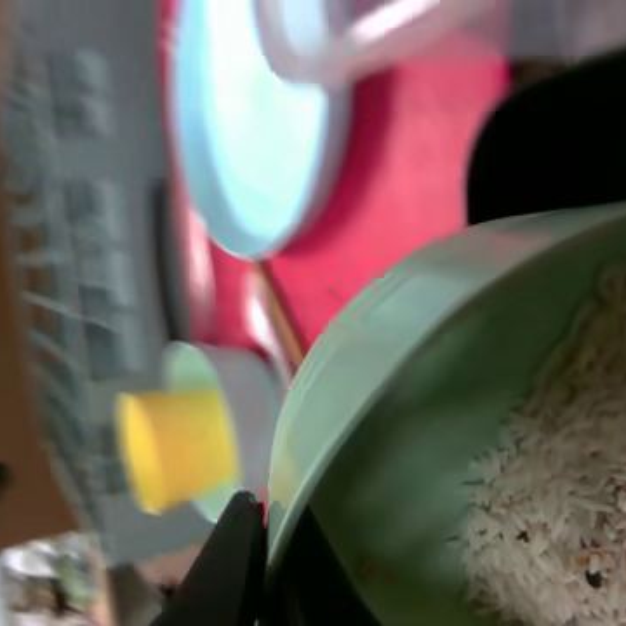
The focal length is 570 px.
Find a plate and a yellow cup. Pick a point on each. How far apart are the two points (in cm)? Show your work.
Plate: at (259, 124), depth ≈ 32.6 cm
Yellow cup: at (174, 423), depth ≈ 32.9 cm
Offset in the image plane ≈ 18.0 cm
Depth offset = 32.9 - 32.6 = 0.3 cm
Total distance = sqrt(offset in the image plane^2 + depth offset^2) = sqrt(18.0^2 + 0.3^2) = 18.0 cm
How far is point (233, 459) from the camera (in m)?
0.340
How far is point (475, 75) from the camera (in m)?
0.196
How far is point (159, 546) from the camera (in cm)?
47.4
